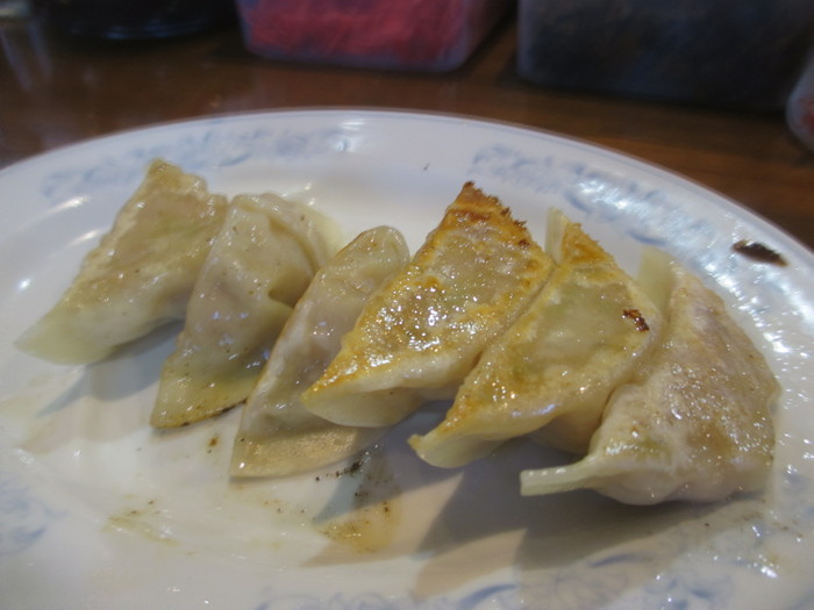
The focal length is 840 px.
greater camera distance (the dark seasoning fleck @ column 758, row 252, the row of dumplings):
the dark seasoning fleck
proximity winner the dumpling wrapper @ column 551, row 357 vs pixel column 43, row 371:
the dumpling wrapper @ column 551, row 357
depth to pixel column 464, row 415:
7.8 inches
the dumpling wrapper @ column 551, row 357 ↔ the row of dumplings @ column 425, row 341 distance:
1.3 inches
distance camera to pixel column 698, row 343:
8.5 inches
